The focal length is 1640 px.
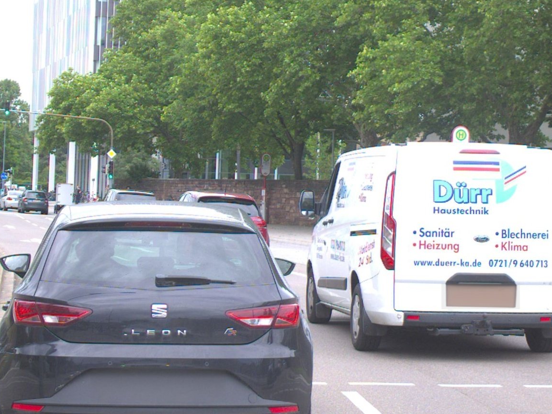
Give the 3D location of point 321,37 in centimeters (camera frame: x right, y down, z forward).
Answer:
(187, -684, 6633)

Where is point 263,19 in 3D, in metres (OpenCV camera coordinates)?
(-0.54, -7.85, 69.27)

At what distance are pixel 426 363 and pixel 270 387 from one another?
7.28 m

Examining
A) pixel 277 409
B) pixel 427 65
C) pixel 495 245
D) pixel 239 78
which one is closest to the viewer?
pixel 277 409

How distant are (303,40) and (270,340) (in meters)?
59.2

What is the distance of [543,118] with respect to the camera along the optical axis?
237ft

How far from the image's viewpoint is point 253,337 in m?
8.07

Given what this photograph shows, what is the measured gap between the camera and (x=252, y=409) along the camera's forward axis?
26.3 feet

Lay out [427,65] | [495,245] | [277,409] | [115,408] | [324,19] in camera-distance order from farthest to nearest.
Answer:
[324,19] → [427,65] → [495,245] → [277,409] → [115,408]

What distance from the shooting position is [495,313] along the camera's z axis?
14.4 meters

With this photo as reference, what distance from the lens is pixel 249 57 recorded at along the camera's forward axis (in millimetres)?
69117

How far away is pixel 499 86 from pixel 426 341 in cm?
4626

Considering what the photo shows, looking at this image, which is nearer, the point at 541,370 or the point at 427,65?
the point at 541,370

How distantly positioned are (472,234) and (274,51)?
55.5 meters

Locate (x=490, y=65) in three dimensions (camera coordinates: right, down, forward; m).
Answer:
(8.14, -5.32, 62.30)

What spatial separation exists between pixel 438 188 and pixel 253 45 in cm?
5500

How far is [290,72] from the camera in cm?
6741

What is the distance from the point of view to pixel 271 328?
8090 mm

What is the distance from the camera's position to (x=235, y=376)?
798 cm

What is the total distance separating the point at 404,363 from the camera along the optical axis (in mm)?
15197

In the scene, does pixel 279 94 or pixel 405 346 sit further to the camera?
pixel 279 94

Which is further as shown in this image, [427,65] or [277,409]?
[427,65]

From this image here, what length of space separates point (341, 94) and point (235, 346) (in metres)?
69.0
